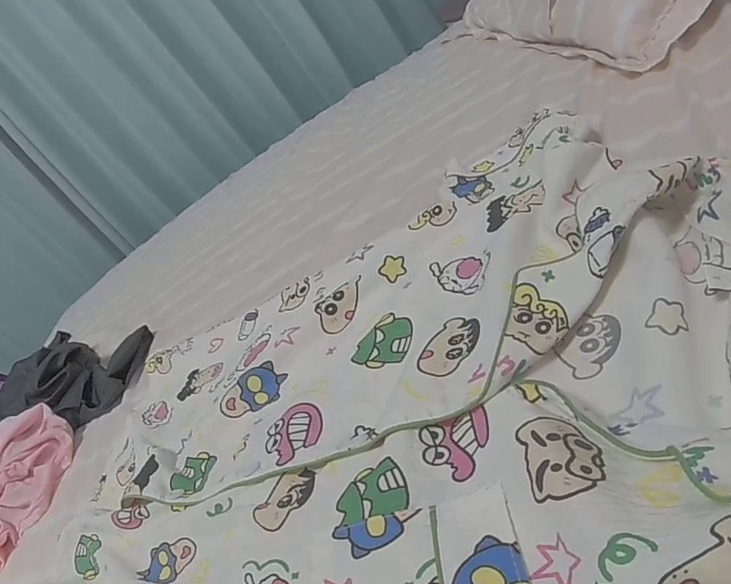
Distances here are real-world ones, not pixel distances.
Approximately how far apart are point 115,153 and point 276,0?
75.2 cm

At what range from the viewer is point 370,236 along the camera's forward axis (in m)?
0.476

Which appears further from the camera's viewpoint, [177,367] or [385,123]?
[385,123]

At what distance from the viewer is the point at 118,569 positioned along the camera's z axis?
11.70 inches

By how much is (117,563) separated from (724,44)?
29.51 inches

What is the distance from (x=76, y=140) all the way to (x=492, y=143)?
1.579m

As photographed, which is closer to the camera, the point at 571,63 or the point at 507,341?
the point at 507,341

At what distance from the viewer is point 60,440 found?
0.555 m

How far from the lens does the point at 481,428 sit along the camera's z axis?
0.231 meters

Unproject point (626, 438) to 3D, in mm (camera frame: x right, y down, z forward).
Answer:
(111, 58, 176)

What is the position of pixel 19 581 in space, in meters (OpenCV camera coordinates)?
(-0.395, 0.312, 0.387)

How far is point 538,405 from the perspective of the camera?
0.706ft

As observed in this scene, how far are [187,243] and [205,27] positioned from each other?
0.837m

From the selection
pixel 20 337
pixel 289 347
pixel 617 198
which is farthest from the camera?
pixel 20 337

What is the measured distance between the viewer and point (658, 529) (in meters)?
0.131

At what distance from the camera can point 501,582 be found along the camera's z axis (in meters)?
0.163

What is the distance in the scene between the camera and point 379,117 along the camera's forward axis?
84.6cm

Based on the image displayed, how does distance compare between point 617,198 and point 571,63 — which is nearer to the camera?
point 617,198

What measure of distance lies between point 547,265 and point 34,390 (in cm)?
72.6

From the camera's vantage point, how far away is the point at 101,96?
4.729 feet

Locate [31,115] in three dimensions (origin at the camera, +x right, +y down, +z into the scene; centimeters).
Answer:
(-116.5, -66.2, 142.2)

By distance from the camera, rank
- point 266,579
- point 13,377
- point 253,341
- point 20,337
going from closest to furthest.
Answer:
point 266,579, point 253,341, point 13,377, point 20,337

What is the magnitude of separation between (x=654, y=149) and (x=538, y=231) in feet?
0.436
